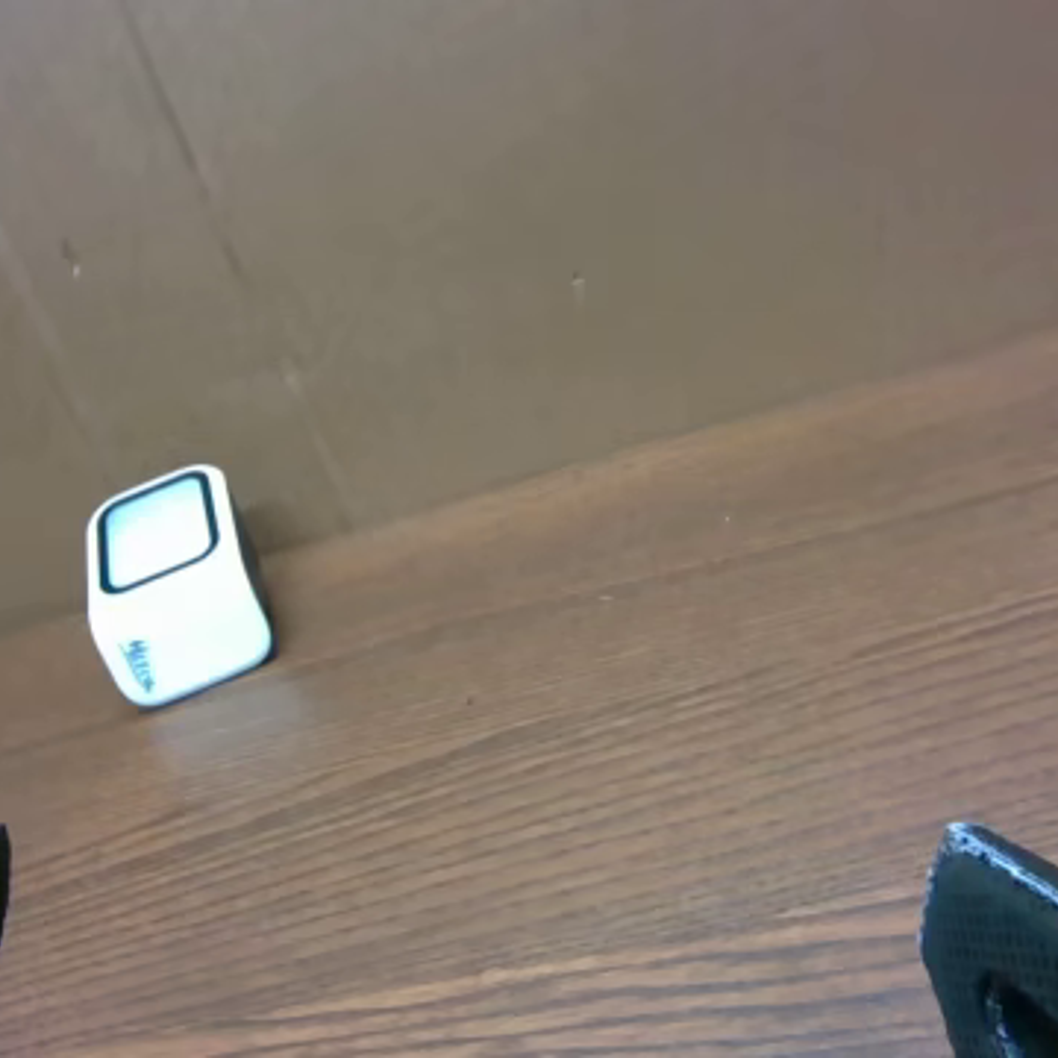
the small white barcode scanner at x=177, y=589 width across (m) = 0.093
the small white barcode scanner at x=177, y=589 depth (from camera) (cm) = 52.0
